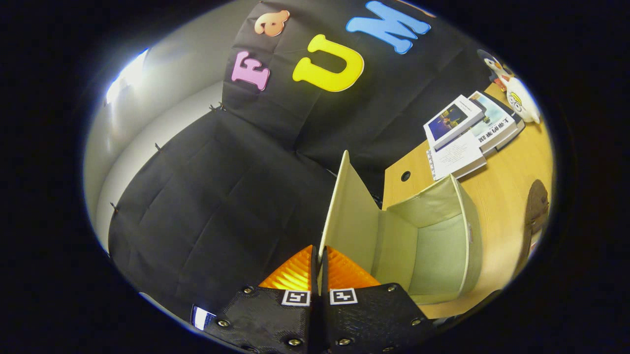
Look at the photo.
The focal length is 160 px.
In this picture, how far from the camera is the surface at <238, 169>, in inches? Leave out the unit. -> 33.9
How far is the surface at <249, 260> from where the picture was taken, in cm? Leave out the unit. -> 66.0
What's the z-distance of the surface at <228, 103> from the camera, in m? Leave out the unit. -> 0.963
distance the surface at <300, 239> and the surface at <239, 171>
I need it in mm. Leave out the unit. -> 558
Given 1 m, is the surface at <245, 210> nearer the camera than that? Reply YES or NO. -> YES.
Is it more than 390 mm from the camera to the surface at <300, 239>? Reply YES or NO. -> YES.
